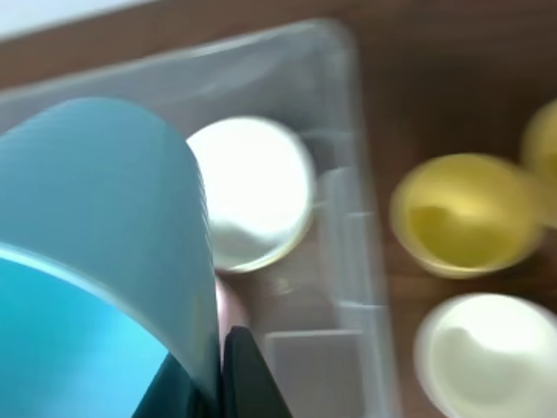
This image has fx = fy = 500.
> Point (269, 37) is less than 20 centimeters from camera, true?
no
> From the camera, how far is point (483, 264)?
That's 0.350 meters.
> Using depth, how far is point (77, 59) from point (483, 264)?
roughly 0.465 meters
